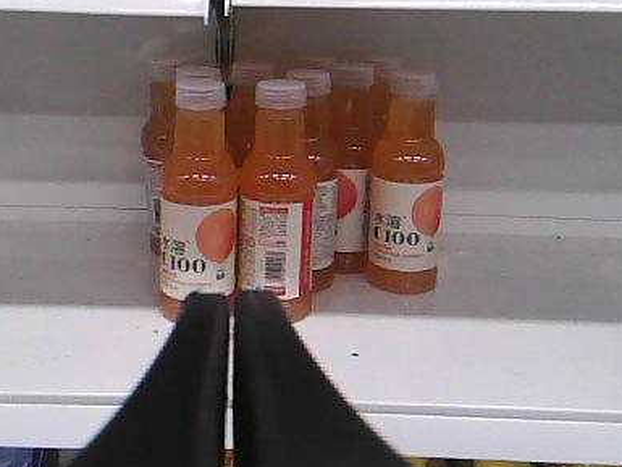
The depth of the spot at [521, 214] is 89.1 cm.
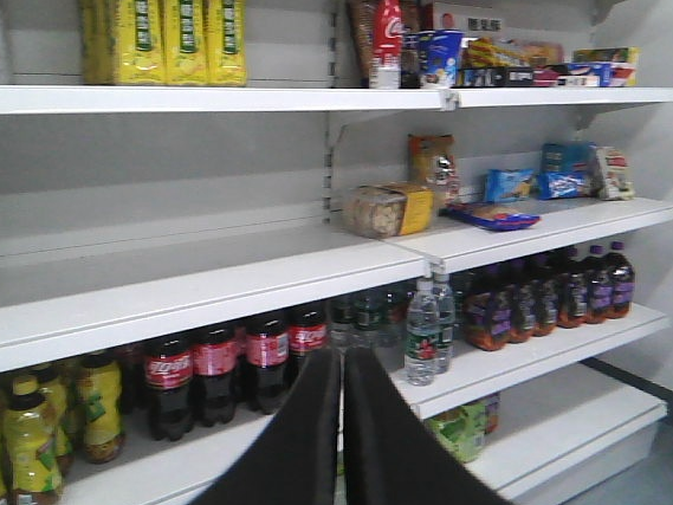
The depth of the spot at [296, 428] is 8.5 cm.
